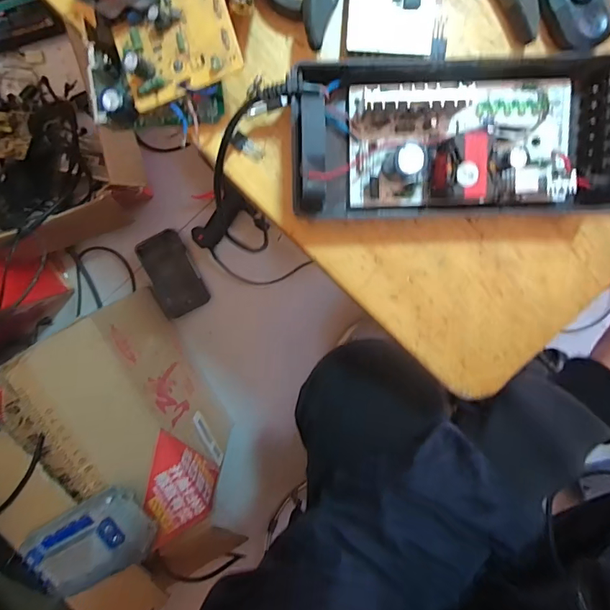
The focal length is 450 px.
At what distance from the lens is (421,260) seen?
0.29 meters

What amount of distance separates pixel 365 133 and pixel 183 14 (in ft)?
0.38

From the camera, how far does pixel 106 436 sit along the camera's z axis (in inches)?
22.37

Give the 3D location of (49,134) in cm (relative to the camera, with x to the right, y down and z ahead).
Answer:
(-41.9, -28.1, 71.2)

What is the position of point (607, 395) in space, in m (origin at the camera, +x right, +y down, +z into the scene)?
(0.211, 0.063, 0.325)

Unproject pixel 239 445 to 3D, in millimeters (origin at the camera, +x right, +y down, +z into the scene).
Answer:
(-126, 270, 869)

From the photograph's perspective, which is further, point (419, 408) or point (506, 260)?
point (419, 408)

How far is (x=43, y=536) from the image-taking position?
1.817 feet

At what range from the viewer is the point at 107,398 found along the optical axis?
1.869ft

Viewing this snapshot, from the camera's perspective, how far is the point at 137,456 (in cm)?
57.9

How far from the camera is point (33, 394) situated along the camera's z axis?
21.05 inches

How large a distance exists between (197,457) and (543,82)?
593mm

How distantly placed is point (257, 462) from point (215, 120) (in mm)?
735

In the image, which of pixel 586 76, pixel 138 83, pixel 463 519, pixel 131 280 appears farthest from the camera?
pixel 131 280

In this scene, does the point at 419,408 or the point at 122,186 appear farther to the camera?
the point at 122,186

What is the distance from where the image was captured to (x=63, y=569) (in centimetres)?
54.3

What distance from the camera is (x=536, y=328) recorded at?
0.30m

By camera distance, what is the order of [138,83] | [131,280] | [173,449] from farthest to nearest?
[131,280] > [173,449] > [138,83]

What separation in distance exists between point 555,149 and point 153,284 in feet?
2.31

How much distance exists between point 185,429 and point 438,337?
1.557 ft

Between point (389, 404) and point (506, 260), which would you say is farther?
point (389, 404)

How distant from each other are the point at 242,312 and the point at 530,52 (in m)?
0.67

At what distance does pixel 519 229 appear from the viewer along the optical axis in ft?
0.93
